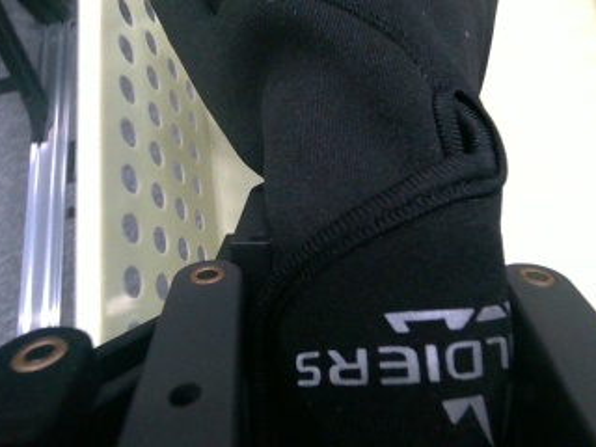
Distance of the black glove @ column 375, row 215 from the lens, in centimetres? That's 6.6 centimetres.
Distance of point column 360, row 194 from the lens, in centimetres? That's 6.9 centimetres.
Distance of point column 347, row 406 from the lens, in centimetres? That's 6.5 centimetres.
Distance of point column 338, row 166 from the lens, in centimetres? That's 7.1 centimetres.
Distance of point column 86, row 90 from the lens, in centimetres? That's 11.3 centimetres.
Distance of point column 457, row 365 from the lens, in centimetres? That's 6.2 centimetres.
